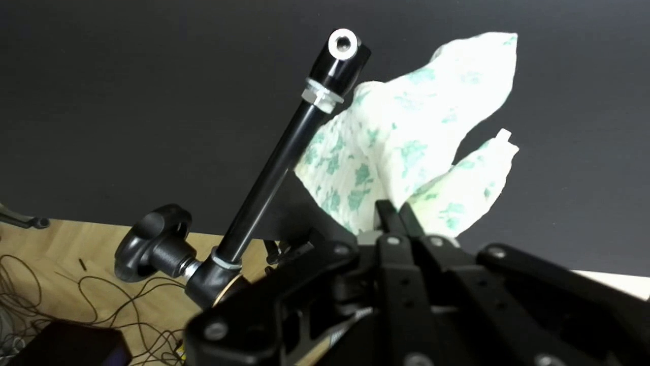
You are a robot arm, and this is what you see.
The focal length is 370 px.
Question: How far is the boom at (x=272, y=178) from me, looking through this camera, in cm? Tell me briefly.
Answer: I'd say 27.3 cm.

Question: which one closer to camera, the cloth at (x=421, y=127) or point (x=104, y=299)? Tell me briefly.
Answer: I'd say the cloth at (x=421, y=127).

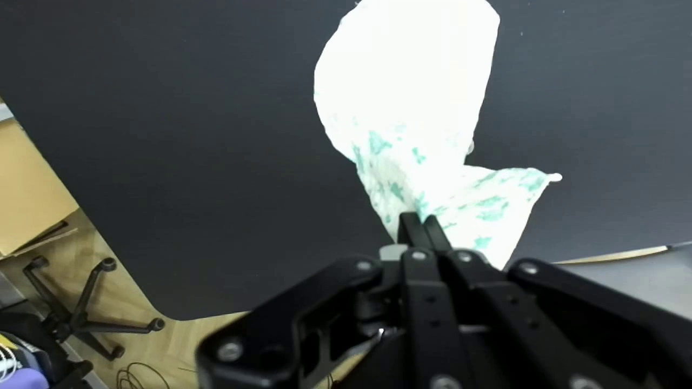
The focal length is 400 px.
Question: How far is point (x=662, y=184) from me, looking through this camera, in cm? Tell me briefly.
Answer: I'd say 51.4 cm.

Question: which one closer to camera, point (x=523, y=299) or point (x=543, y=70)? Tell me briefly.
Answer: I'd say point (x=523, y=299).

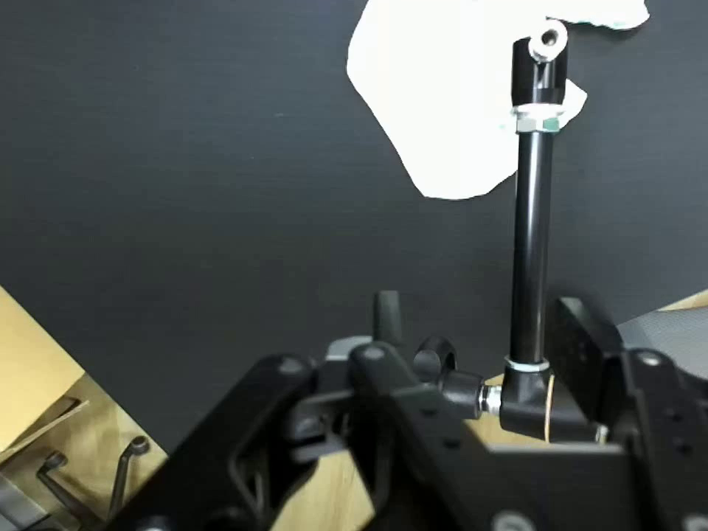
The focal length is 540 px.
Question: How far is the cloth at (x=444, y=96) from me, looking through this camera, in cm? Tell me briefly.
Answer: I'd say 47.4 cm.

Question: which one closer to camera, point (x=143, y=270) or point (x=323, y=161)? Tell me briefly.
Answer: I'd say point (x=323, y=161).

